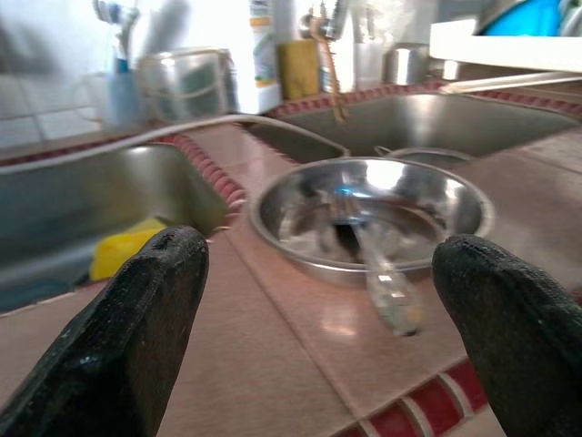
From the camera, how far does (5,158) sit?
0.46 m

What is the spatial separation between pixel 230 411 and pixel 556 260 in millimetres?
194

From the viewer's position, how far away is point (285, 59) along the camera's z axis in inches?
24.10

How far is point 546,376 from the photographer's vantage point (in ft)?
0.20

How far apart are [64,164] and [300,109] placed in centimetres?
35.1

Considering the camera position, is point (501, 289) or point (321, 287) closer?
point (501, 289)

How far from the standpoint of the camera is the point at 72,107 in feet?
1.73

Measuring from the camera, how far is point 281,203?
25.9 centimetres

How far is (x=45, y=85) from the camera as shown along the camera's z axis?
50.2 cm

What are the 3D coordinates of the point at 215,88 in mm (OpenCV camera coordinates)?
(-107, -174, 502)

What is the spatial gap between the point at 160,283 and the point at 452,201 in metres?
0.22

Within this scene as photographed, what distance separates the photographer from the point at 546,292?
0.216 ft

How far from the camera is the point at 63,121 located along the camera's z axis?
0.53 metres

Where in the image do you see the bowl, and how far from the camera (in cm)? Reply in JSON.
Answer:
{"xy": [368, 209], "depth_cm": 27.1}

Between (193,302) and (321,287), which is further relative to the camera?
(321,287)

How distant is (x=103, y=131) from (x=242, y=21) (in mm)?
247

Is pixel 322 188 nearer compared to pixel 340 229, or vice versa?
pixel 340 229

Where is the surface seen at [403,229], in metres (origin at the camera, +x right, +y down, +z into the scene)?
(0.075, 0.009, 0.248)
